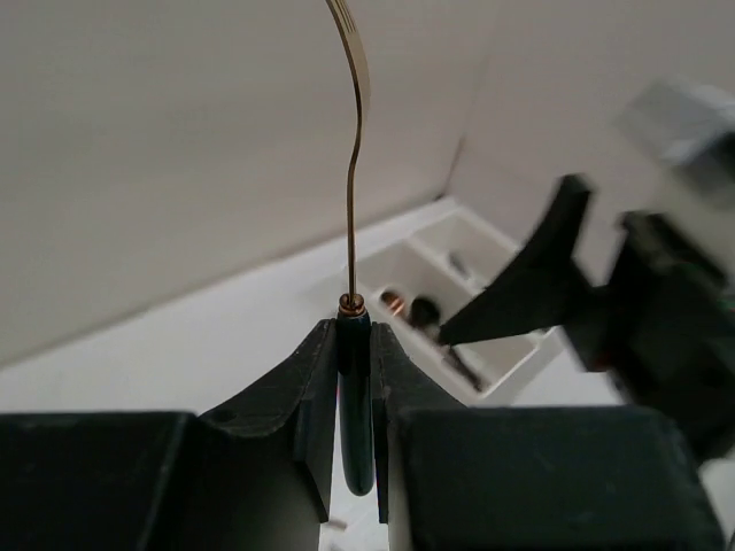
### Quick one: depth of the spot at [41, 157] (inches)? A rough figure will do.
The range from the camera to the spot at [41, 157] is 17 in.

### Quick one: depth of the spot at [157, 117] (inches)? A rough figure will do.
The range from the camera to the spot at [157, 117] is 19 in.

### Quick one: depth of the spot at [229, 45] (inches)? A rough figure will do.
The range from the camera to the spot at [229, 45] is 19 in.

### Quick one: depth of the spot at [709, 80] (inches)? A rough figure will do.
The range from the camera to the spot at [709, 80] is 24 in.

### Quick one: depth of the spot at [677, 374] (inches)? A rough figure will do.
The range from the camera to the spot at [677, 374] is 6 in.

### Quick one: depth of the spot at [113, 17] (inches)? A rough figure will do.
The range from the camera to the spot at [113, 17] is 16 in.

